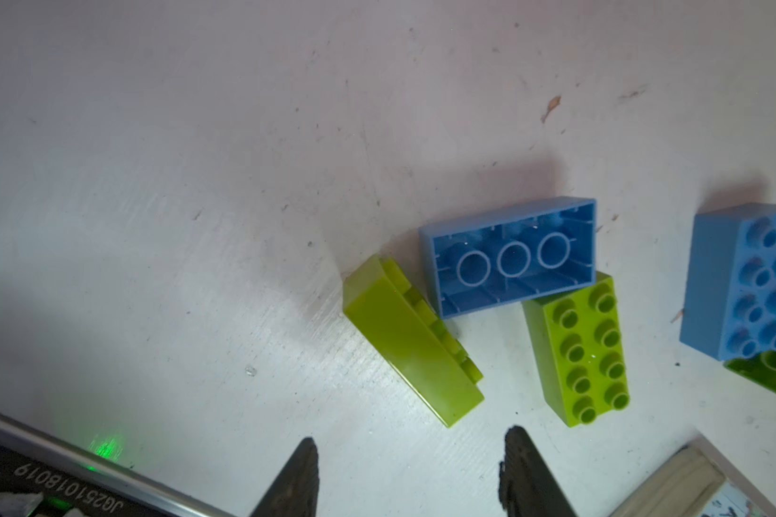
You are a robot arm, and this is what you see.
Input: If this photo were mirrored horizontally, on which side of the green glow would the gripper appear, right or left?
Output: left
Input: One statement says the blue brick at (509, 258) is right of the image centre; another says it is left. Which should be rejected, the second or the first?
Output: the second
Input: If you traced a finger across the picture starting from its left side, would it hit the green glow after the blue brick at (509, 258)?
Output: no
